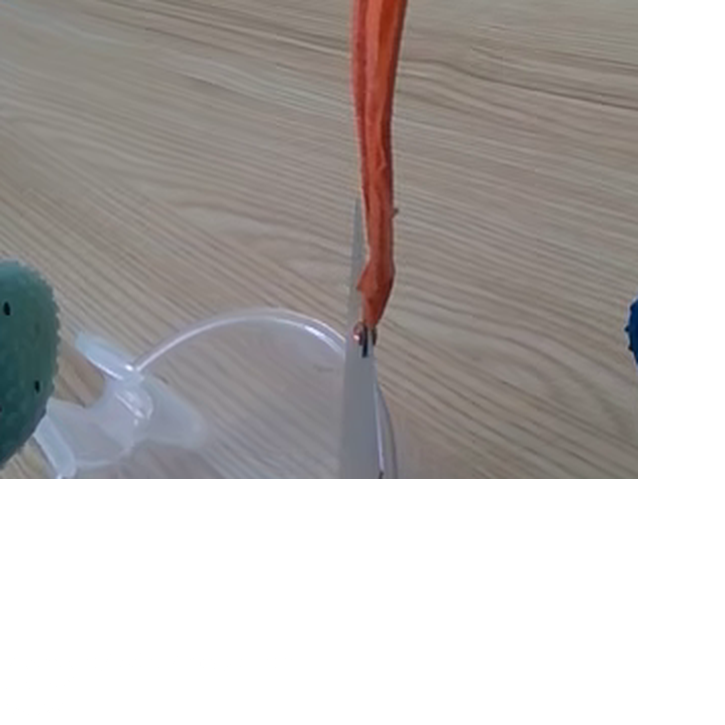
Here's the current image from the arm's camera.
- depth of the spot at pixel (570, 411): 22.2 centimetres
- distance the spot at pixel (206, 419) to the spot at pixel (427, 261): 10.6 centimetres
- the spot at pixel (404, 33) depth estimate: 35.3 centimetres
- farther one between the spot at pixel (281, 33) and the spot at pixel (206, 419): the spot at pixel (281, 33)
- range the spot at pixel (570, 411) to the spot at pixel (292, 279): 12.6 centimetres
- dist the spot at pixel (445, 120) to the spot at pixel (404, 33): 6.2 centimetres
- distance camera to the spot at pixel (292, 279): 31.1 centimetres
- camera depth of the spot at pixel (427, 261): 28.0 centimetres
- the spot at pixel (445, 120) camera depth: 31.1 centimetres
